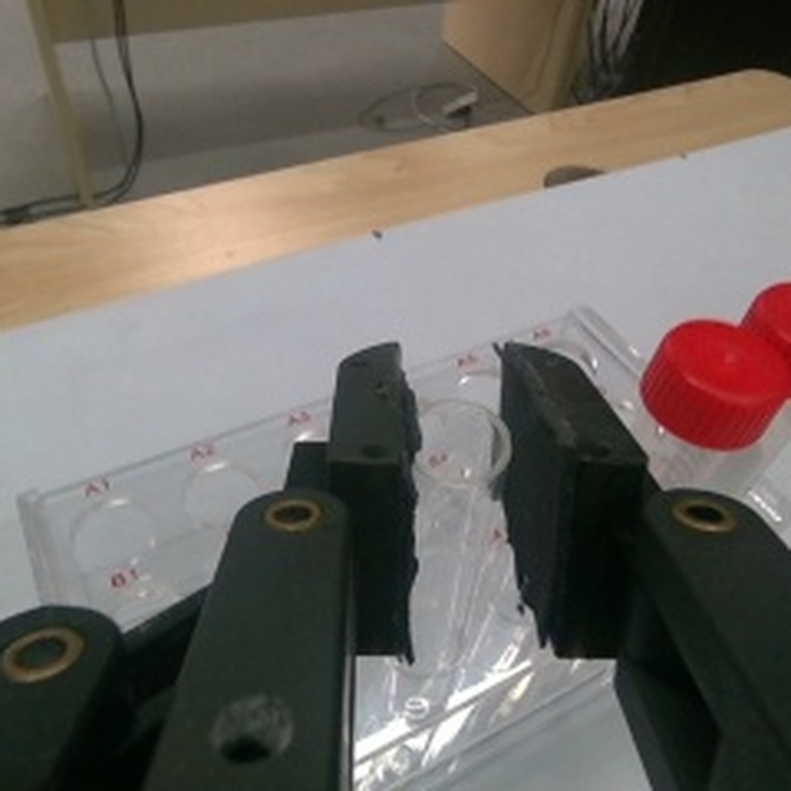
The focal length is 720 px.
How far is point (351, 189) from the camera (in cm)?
40.8
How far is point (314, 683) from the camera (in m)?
0.053
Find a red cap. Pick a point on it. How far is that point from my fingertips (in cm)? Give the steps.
Where the fingertips would meet: at (442, 408), depth: about 11.2 cm
Red cap: at (716, 380), depth: about 11.1 cm
Ahead = object depth - fingertip depth = 11.1 - 11.2 = -0.1 cm
Right of the fingertips: about 4.3 cm
Down from the fingertips: about -0.4 cm
Straight-line distance = sqrt(ahead^2 + right^2 + down^2) = sqrt((-0.1)^2 + 4.3^2 + (-0.4)^2) = 4.3 cm
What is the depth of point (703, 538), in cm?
6.9
